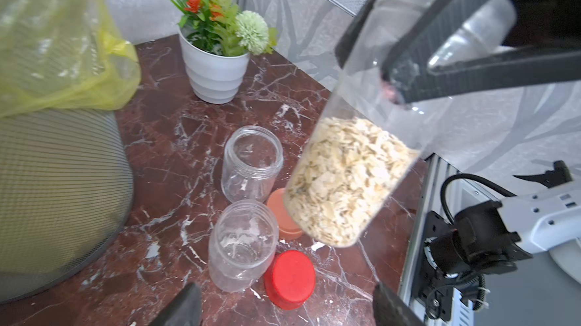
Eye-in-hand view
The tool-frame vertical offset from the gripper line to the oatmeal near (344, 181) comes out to 1.3 in up.
